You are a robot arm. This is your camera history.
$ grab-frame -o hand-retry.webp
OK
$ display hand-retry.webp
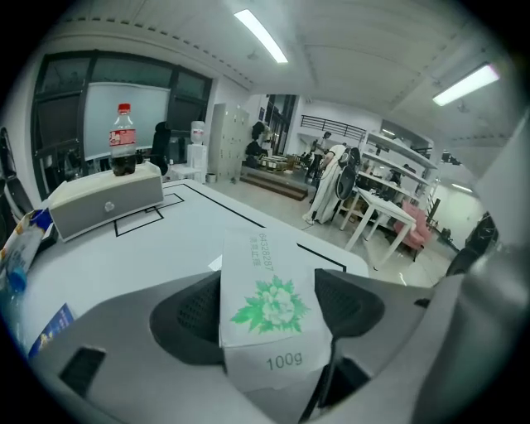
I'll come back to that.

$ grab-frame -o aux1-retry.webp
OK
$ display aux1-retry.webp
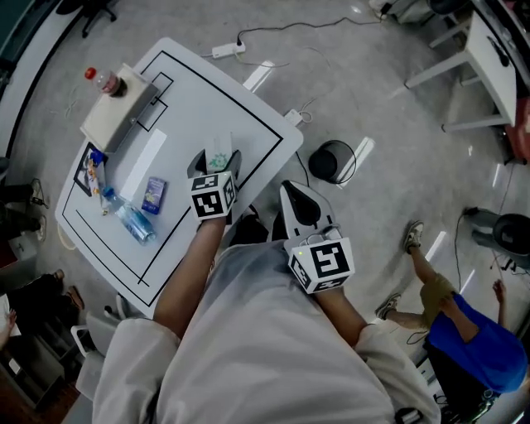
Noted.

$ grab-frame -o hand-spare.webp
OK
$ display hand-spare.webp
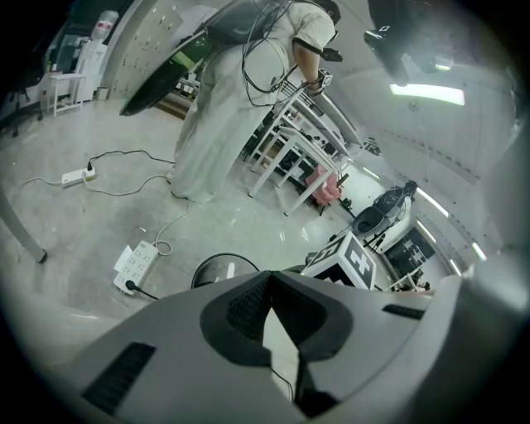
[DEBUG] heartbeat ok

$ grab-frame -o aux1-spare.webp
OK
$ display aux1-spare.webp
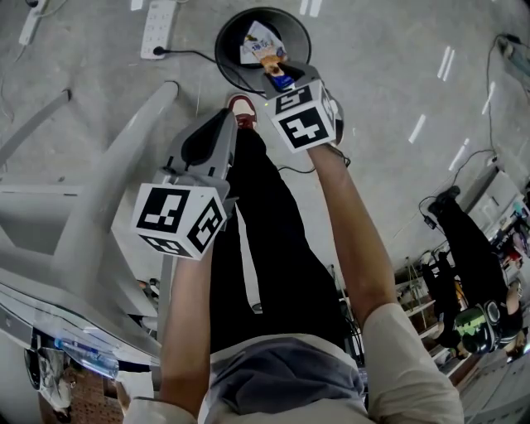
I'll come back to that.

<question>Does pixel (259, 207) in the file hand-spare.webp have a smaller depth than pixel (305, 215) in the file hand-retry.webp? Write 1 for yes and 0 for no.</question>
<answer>1</answer>
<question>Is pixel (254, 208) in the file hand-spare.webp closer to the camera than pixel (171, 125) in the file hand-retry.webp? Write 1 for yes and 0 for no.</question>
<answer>1</answer>
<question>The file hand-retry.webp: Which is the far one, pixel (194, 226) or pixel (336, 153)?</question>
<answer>pixel (336, 153)</answer>
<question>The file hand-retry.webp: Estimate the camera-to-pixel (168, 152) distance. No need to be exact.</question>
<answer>7 ft</answer>
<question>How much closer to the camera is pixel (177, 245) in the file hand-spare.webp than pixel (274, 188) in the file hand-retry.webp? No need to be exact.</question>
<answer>8 ft</answer>
